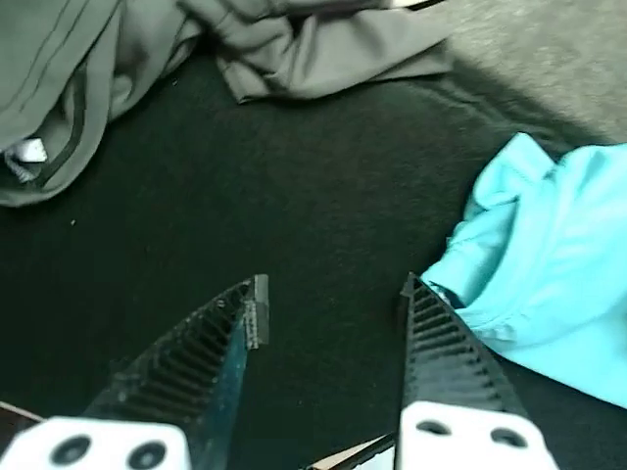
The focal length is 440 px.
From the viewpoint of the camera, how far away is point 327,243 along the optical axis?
10.16 inches

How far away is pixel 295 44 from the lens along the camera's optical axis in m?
0.235

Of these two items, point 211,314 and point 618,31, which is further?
point 618,31

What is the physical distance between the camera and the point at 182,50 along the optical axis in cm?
24.0

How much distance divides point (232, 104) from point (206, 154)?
3.2 cm

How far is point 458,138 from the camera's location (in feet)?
0.795

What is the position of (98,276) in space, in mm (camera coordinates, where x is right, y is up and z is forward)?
(-125, -30, 274)

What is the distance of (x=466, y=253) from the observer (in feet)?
0.804

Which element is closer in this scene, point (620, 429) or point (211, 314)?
point (211, 314)

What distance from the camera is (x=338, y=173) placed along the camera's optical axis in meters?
0.249

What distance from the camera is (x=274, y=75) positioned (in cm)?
23.8

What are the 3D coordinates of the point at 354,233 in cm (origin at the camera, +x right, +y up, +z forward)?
(3.0, -0.3, 25.6)

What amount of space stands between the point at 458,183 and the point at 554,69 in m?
0.075

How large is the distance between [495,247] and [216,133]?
0.546 ft

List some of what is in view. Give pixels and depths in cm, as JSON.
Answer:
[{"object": "cyan shirt", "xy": [549, 255], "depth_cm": 23.1}]

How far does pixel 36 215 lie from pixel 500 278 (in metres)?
0.266

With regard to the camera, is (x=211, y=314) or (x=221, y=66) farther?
(x=221, y=66)

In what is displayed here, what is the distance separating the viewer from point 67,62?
0.236 m
